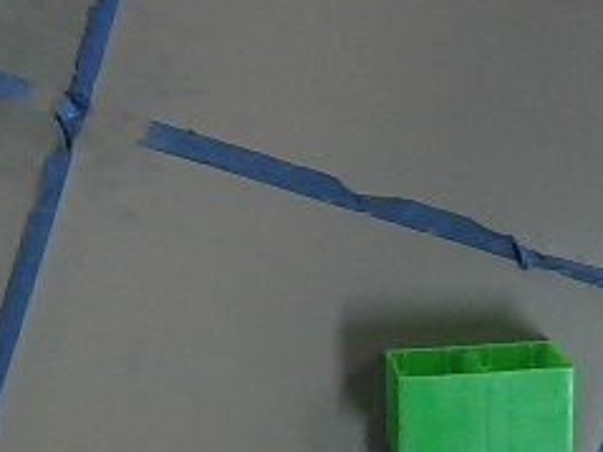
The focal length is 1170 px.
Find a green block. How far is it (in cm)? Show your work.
Pixel: (480, 422)
Opposite edges: (386, 427), (575, 421)
Apparent size = √((575 - 386)² + (427 - 421)²) = 189 px
Physical size ≈ 6.6 cm
Depth = focal length · physical size / apparent size = 1170 · 6.6 / 189 = 40.9 cm
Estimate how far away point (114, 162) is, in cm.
43.7
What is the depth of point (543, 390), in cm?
41.7
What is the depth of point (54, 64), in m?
0.43
